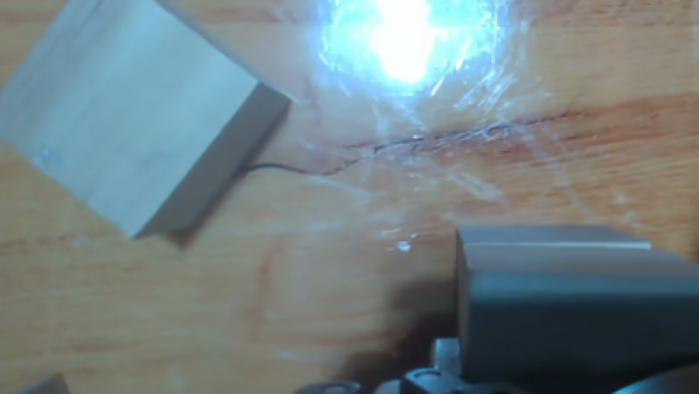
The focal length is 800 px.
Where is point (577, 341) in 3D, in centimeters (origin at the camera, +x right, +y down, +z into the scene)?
(4.3, 2.7, 14.8)

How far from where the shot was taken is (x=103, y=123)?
0.248m

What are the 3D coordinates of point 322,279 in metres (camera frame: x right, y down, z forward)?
(-0.010, 0.031, 0.304)

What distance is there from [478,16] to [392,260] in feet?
0.317

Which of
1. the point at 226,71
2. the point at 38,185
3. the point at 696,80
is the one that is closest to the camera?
the point at 226,71

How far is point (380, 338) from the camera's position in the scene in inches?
11.96

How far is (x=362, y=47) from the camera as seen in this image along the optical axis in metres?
0.298

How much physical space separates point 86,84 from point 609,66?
180 mm

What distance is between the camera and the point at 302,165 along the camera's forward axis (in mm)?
302

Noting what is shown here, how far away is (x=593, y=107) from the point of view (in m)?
0.293

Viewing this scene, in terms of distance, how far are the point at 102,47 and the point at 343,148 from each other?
92 millimetres

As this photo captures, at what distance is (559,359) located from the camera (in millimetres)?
148

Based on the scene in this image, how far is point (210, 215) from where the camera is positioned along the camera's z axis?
12.04 inches

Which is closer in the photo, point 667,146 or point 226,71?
point 226,71

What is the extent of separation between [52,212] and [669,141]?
0.230m

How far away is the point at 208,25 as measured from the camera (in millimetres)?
302

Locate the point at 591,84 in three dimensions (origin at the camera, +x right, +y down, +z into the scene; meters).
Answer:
(0.091, -0.042, 0.292)

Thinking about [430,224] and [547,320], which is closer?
[547,320]

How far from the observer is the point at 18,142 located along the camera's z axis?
0.251 meters

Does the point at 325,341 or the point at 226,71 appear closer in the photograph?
the point at 226,71

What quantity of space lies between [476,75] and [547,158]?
41 millimetres

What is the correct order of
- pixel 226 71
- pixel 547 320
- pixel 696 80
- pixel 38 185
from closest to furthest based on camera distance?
pixel 547 320, pixel 226 71, pixel 696 80, pixel 38 185

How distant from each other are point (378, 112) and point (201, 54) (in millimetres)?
78
